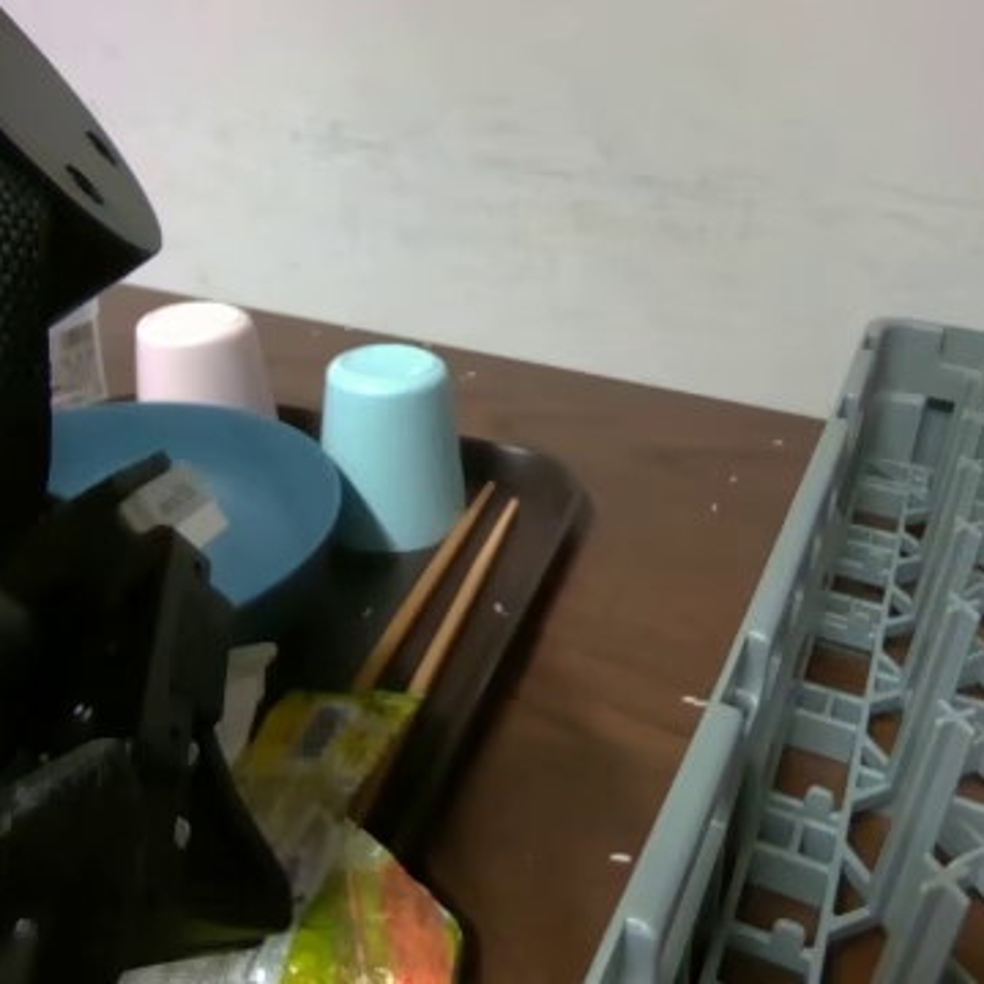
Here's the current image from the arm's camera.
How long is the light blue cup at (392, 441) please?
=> 100mm
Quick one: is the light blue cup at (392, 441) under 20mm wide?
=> no
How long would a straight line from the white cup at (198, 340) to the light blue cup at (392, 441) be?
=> 121mm
